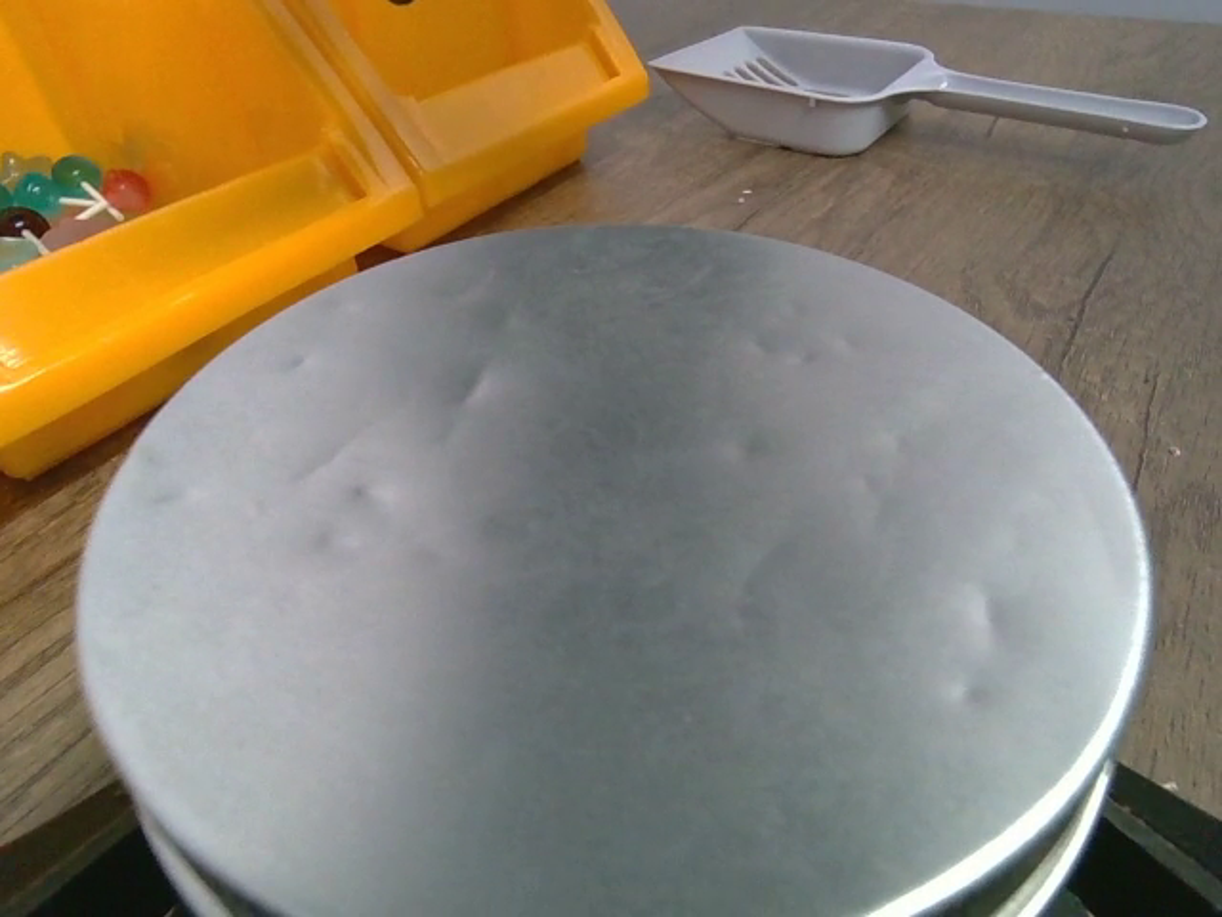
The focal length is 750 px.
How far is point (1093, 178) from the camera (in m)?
0.268
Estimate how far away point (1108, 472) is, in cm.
5.8
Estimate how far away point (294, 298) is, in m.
0.189
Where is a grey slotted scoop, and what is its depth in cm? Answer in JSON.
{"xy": [808, 94], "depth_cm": 27.7}
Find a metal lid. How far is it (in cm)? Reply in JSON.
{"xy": [575, 572], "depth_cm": 5.1}
